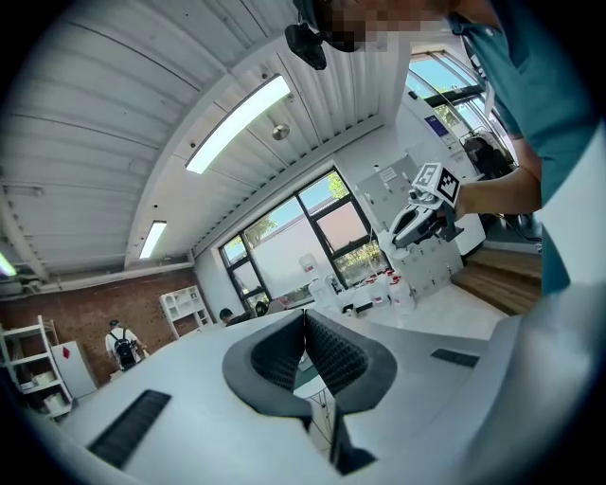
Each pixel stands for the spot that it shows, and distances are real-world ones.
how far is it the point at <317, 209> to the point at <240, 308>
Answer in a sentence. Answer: The direct distance between the point at <317, 209> and the point at <240, 308> works out to 3.71 meters.
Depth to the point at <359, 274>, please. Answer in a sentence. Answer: Looking through the camera, the point at <359, 274> is about 3.21 meters away.
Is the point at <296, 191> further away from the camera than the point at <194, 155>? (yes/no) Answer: Yes.
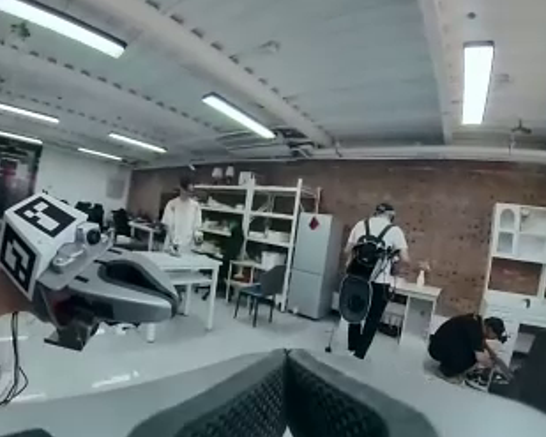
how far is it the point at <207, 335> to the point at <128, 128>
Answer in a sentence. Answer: The direct distance between the point at <207, 335> and the point at <128, 128> works out to 5.55 meters.
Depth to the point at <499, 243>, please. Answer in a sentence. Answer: Looking through the camera, the point at <499, 243> is about 3.26 meters away.
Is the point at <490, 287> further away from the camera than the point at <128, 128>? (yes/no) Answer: No.
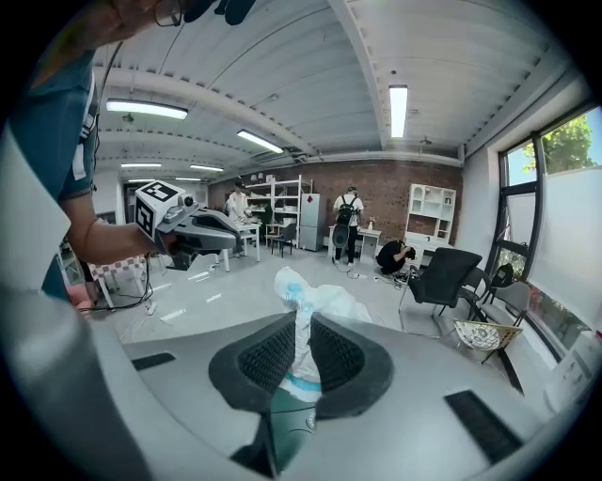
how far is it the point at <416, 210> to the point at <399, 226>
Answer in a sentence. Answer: The direct distance between the point at <416, 210> and the point at <399, 226> works out to 0.69 meters.
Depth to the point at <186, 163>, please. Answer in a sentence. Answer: Looking through the camera, the point at <186, 163> is about 5.02 meters away.
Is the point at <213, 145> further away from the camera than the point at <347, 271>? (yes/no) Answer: Yes.
